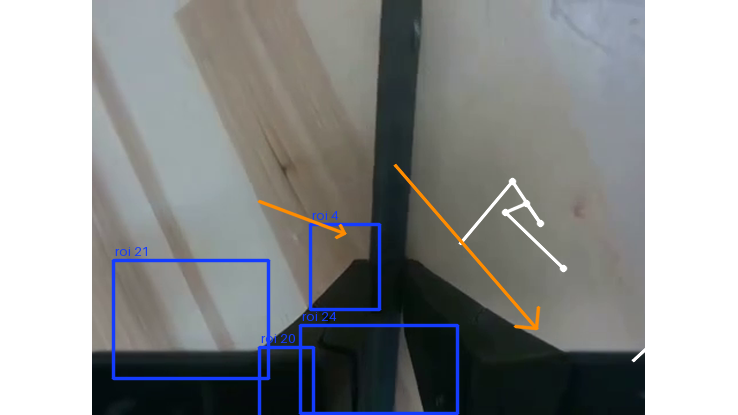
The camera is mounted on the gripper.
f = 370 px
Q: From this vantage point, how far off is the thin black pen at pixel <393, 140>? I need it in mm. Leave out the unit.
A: 95
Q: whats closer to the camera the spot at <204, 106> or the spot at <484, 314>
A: spot at <484, 314>
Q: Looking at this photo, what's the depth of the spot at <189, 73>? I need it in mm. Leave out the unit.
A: 113
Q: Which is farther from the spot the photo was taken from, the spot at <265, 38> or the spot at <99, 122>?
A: spot at <99, 122>
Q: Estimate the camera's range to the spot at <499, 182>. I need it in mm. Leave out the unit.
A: 94
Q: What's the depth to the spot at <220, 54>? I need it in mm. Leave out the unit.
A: 109
